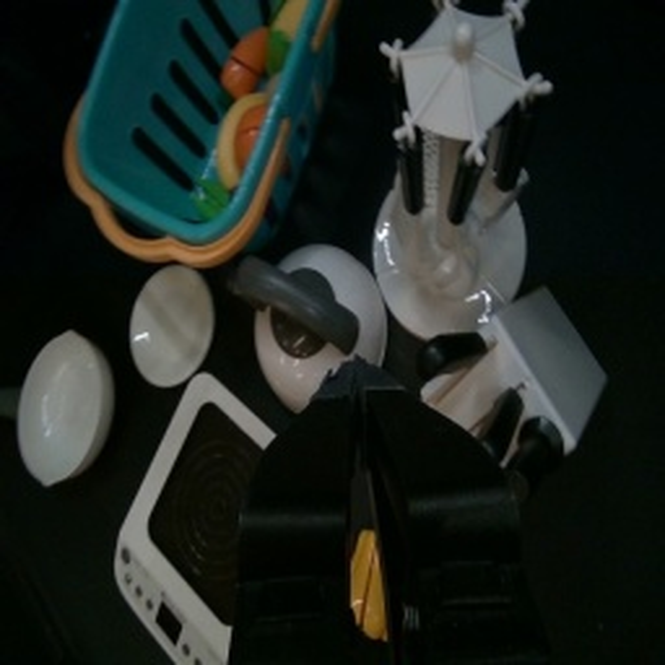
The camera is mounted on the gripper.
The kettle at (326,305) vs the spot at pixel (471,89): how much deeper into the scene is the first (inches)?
The kettle at (326,305) sits 3.9 inches further back.
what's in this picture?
a dim view of toy kitchen things on a dark surface, including a teal basket of play food, a kettle, a utensil stand, a knife block, a white pan, a small white dish and a toy cooktop, with a black gripper in front.
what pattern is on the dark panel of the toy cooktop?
it has a pattern of concentric circles.
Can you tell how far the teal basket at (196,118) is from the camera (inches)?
Estimated at 16.2 inches.
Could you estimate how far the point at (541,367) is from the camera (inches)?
Looks like 9.2 inches.
